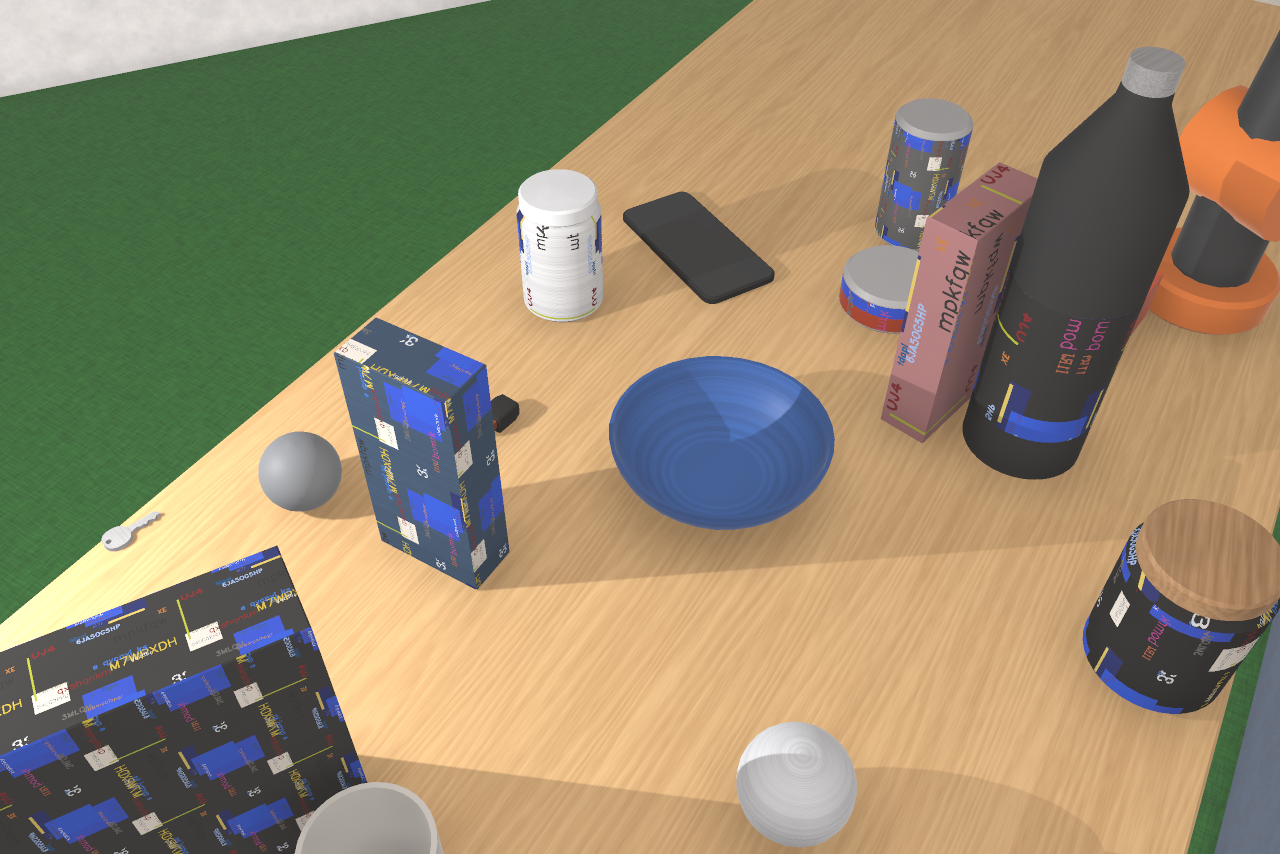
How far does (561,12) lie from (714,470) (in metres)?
2.560

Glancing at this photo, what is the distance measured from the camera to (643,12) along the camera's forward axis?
10.113ft

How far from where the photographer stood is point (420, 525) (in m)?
0.734

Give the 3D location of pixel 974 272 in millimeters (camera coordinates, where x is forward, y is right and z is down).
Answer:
(740, 223, -103)

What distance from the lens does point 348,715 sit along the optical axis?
686 mm

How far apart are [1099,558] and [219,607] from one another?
0.579 metres

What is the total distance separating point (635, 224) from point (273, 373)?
1.225 m

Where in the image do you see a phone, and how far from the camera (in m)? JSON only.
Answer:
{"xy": [698, 247], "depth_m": 1.008}

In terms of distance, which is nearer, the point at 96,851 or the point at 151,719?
the point at 151,719

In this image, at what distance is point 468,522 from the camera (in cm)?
70.3

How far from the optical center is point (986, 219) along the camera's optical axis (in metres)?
0.730

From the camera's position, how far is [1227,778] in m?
1.505

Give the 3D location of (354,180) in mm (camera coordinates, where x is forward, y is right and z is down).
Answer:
(2496, -641, -553)

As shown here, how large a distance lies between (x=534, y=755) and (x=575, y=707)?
40 millimetres

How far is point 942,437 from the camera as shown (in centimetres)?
85.5

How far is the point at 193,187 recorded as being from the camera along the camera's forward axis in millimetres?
2472

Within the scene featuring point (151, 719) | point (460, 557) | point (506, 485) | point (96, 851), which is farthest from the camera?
point (506, 485)

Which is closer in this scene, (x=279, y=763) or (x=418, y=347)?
(x=279, y=763)

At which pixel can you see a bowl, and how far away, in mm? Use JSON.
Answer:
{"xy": [721, 441], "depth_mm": 845}
